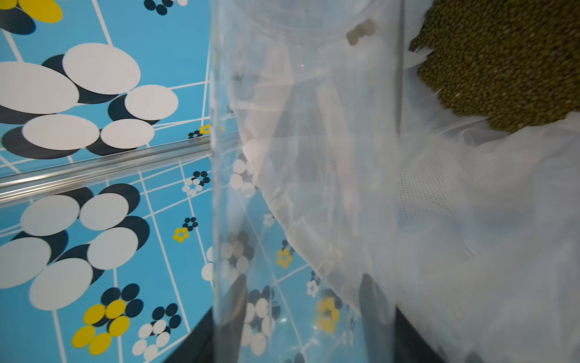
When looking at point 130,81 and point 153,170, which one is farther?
point 153,170

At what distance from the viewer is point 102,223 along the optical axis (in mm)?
412

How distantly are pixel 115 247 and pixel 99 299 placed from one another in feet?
0.28

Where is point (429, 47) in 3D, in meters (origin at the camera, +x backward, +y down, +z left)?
(-0.252, -0.143, -0.161)

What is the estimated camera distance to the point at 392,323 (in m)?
0.07

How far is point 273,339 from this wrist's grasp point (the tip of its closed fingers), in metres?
0.06

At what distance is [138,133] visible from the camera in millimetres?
477

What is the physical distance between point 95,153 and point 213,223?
299mm

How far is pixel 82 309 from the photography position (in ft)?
1.15

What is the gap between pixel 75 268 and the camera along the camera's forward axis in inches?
14.54

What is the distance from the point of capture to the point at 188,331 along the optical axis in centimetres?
39.5

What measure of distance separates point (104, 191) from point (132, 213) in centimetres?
7.3

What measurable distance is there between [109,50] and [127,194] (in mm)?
274

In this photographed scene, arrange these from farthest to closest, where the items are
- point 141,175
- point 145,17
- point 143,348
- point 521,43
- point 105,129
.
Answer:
point 141,175 > point 105,129 > point 143,348 > point 145,17 > point 521,43

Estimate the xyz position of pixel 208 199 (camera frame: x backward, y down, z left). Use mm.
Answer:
(-520, 70, 233)

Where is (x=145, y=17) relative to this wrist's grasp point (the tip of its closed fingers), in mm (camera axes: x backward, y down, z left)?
(-220, -274, 243)

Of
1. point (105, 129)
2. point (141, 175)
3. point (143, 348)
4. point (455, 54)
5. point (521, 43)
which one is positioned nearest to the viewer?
point (521, 43)

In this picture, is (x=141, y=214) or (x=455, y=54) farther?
(x=141, y=214)

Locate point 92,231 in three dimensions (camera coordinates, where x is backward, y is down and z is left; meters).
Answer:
(-0.400, 0.113, 0.410)

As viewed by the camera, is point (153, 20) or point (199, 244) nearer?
point (153, 20)

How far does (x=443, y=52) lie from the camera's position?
24.2 centimetres

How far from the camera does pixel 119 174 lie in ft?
1.51

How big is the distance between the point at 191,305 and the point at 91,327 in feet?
0.50

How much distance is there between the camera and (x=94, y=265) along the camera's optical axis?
38.1 centimetres

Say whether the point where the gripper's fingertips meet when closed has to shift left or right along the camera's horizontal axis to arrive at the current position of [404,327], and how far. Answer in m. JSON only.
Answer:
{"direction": "right", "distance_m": 0.033}

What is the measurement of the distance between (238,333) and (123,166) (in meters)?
0.55

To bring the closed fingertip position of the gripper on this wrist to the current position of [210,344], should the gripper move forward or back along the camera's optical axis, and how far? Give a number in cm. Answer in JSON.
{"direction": "back", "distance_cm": 3.5}
